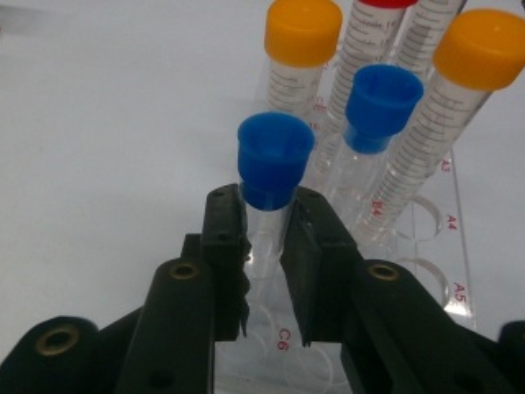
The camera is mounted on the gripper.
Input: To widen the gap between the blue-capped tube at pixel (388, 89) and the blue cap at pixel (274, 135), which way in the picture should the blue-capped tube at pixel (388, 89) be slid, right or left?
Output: right
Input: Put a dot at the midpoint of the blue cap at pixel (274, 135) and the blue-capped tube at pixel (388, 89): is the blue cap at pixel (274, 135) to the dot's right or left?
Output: left
